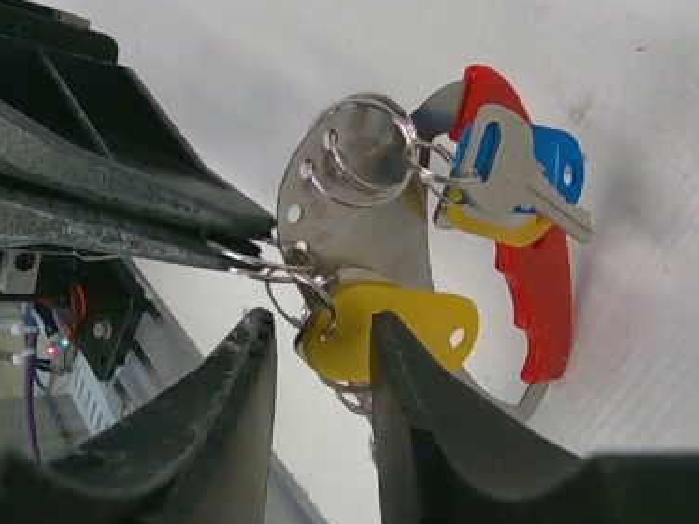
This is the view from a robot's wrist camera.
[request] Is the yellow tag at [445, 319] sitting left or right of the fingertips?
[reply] right
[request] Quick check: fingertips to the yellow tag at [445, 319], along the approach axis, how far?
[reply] approx. 0.017 metres
